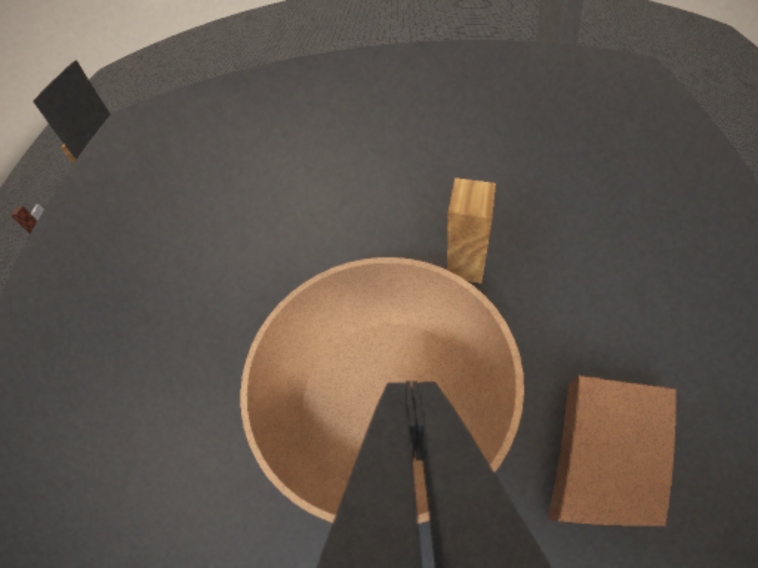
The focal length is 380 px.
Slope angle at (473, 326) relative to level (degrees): 76
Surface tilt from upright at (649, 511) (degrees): 90
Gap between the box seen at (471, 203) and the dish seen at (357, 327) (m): 0.024
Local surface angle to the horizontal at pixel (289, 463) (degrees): 76
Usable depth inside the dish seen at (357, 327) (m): 0.047
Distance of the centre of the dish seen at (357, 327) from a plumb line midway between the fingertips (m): 0.021
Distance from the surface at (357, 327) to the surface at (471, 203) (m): 0.101
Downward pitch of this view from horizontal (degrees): 58
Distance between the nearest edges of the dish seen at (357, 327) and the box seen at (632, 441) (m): 0.038
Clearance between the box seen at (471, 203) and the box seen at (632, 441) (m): 0.085
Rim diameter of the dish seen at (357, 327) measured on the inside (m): 0.126
